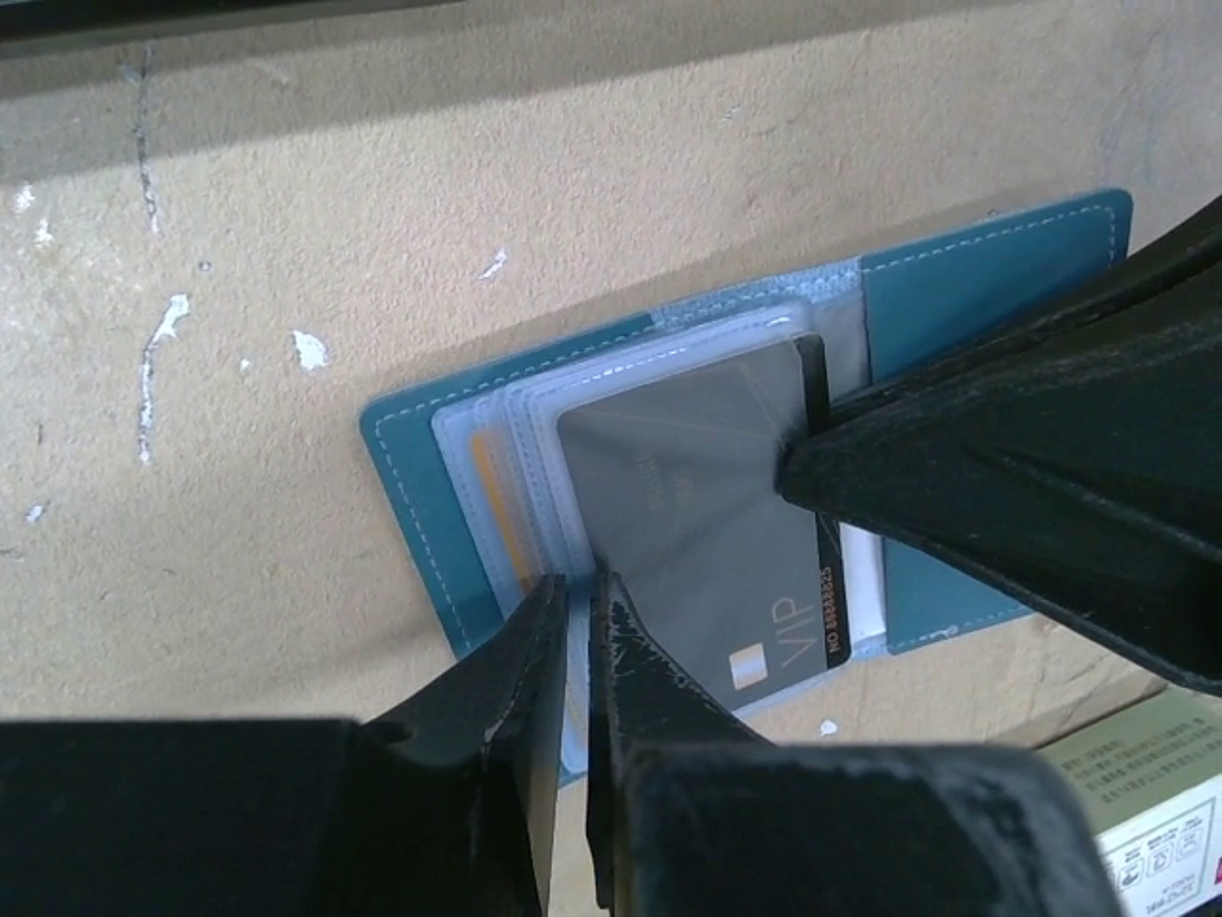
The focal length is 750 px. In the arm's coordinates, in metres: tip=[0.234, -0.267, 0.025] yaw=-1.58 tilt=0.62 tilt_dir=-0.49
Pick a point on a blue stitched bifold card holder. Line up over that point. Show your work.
Blue stitched bifold card holder: pixel (493, 453)
Where the gripper would land: (560, 561)
Gap right in the image ≈ -0.015 m
Gap up in the image ≈ 0.028 m
Image right, in the arm's axes = (cos(yaw), sin(yaw)) = (cos(-1.58), sin(-1.58)) = (-0.009, -1.000)
Image up, in the arm's axes = (-sin(yaw), cos(yaw)) = (1.000, -0.009)
Move = gap right × image right + gap up × image up = -0.015 × (-0.009, -1.000) + 0.028 × (1.000, -0.009) = (0.028, 0.015) m
Target = tip + move = (0.234, -0.267) + (0.028, 0.015) = (0.262, -0.252) m
Length of the move = √(0.028² + 0.015²) = 0.032 m
Lined up before moving (within 0.02 m)? 0.032 ≥ 0.02, so no
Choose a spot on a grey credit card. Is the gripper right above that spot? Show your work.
Grey credit card: pixel (732, 572)
Where the gripper would land: (560, 561)
Gap right in the image ≈ 0.035 m
Gap up in the image ≈ -0.003 m
Image right, in the arm's axes = (cos(yaw), sin(yaw)) = (cos(-1.58), sin(-1.58)) = (-0.009, -1.000)
Image up, in the arm's axes = (-sin(yaw), cos(yaw)) = (1.000, -0.009)
Move = gap right × image right + gap up × image up = 0.035 × (-0.009, -1.000) + (-0.003) × (1.000, -0.009) = (-0.003, -0.035) m
Target = tip + move = (0.234, -0.267) + (-0.003, -0.035) = (0.231, -0.302) m
Length of the move = √((-0.003)² + (-0.035)²) = 0.035 m
Lined up (within 0.02 m)? 0.035 ≥ 0.02, so no
